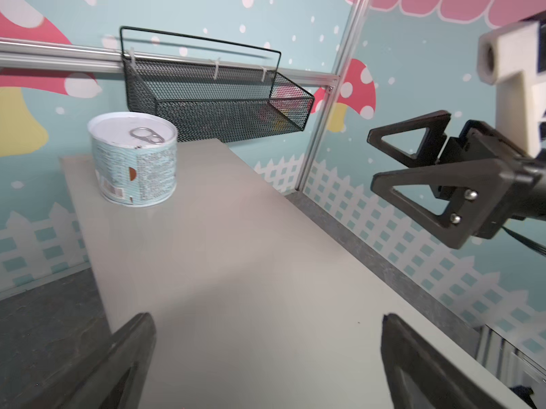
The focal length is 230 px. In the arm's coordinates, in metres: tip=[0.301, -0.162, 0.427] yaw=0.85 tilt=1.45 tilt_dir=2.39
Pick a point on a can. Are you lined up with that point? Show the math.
Can: at (134, 159)
Spot straight below the gripper: (240, 396)
Offset right in the picture ≈ -0.111 m
Offset up in the picture ≈ 0.135 m
Picture right, in the arm's axes = (cos(yaw), sin(yaw)) = (cos(0.85), sin(0.85)) = (0.660, 0.751)
Picture up, in the arm's axes = (-sin(yaw), cos(yaw)) = (-0.751, 0.660)
Move = offset right × picture right + offset up × picture up = -0.111 × (0.660, 0.751) + 0.135 × (-0.751, 0.660) = (-0.175, 0.006) m
Target = tip + move = (0.301, -0.162) + (-0.175, 0.006) = (0.126, -0.156) m
Distance to move = √((-0.175)² + 0.006²) = 0.175 m
Lined up (within 0.02 m)? 0.175 ≥ 0.02, so no
